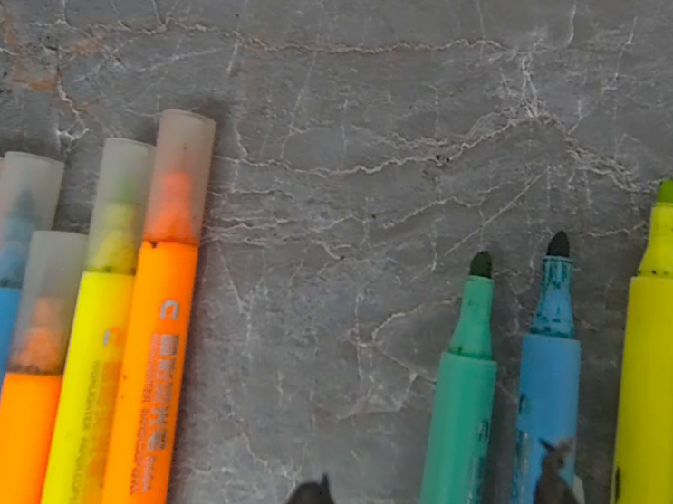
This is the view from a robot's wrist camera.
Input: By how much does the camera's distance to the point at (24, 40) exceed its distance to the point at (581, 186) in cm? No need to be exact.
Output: 4 centimeters
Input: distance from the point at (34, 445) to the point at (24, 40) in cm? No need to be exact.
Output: 12 centimeters
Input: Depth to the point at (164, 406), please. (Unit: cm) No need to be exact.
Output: 17 centimeters
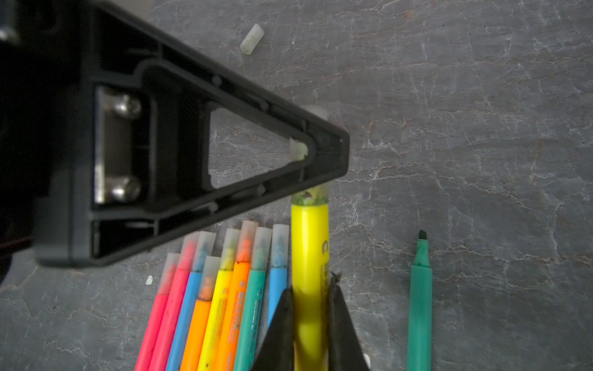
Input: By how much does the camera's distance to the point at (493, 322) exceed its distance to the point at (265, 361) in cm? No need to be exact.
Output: 9 centimeters
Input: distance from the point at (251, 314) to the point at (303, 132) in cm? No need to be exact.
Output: 17 centimeters
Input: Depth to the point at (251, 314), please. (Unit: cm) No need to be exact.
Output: 20 centimeters
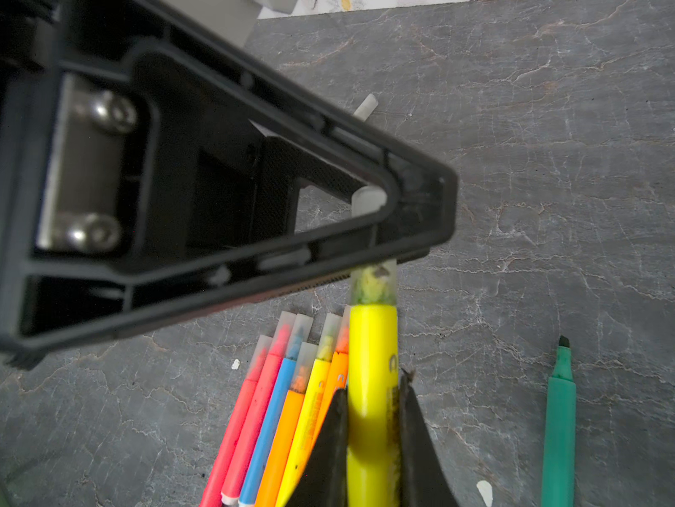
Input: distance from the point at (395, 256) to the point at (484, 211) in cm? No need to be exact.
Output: 22 centimeters
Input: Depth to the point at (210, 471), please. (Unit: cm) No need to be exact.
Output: 25 centimeters
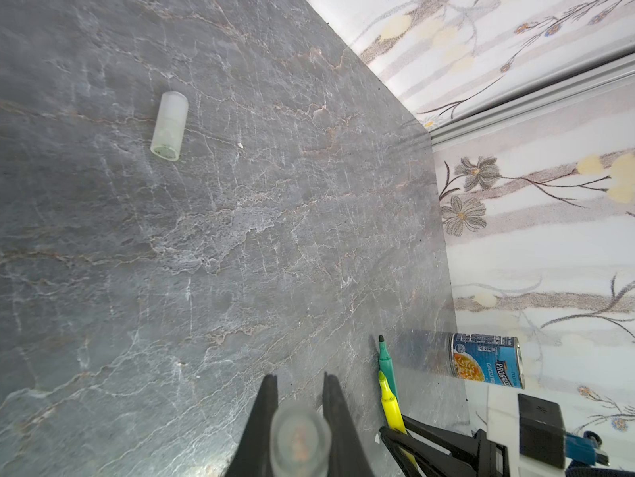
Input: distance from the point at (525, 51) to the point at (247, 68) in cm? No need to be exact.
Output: 57 centimeters
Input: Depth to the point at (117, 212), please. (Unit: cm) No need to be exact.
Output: 13 centimeters
